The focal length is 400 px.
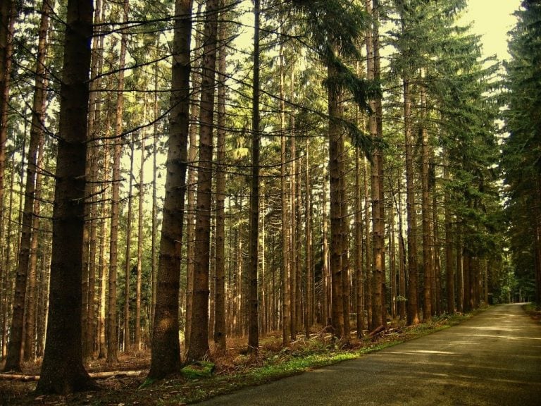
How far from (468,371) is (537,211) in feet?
77.0

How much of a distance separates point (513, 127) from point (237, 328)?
83.9 feet

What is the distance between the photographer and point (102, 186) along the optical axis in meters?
19.2

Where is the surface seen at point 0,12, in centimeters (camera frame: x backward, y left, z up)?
(-873, 595, 420)

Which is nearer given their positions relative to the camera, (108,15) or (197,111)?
(108,15)

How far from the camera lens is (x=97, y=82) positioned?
15.8 m

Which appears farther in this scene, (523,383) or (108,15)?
(108,15)

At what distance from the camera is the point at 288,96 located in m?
20.9

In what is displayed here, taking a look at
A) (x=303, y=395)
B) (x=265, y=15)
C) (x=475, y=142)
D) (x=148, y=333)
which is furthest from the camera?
(x=148, y=333)

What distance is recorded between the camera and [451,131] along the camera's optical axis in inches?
779

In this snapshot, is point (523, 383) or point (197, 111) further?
point (197, 111)

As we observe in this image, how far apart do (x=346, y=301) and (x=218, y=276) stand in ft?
14.9

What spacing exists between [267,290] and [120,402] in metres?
35.3

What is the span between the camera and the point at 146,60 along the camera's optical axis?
47.4 feet

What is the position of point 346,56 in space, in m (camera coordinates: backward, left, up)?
(-9.03, -1.72, 3.34)

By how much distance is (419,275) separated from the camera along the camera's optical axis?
4491 centimetres

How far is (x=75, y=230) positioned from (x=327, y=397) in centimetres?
454

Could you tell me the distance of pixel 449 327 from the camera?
18328 millimetres

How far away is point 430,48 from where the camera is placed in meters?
15.6

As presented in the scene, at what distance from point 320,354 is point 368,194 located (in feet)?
55.7

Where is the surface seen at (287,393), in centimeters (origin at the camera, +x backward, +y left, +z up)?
(-566, -25, -272)

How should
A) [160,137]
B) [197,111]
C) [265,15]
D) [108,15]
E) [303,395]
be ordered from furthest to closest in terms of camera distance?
[160,137], [197,111], [108,15], [265,15], [303,395]

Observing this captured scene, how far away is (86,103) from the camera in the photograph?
6594 millimetres
